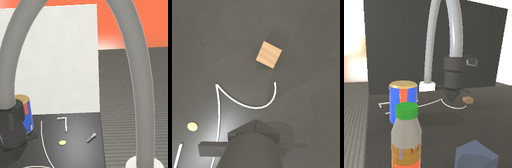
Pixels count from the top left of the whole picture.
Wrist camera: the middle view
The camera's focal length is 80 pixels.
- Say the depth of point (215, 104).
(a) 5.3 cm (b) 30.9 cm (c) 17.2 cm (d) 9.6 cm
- c
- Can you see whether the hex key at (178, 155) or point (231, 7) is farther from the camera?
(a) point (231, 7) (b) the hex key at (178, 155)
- b
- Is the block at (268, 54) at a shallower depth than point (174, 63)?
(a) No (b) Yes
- b
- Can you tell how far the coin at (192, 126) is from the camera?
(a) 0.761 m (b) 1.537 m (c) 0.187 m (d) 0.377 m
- c
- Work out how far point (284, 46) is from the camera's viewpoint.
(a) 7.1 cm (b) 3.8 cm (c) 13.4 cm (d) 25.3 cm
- c
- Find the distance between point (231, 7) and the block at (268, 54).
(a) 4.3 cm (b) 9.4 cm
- b
